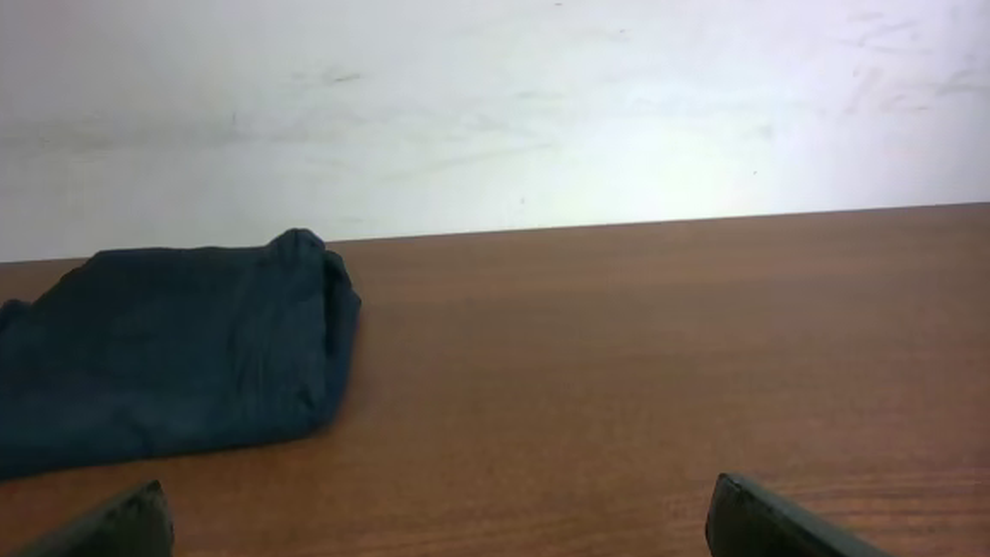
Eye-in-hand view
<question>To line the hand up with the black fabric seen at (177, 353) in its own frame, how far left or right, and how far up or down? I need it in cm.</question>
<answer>Left by 17.9 centimetres, down by 11.9 centimetres</answer>
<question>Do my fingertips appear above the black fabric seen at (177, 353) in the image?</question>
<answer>No</answer>
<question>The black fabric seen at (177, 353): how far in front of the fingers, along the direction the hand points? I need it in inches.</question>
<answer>9.9 inches</answer>
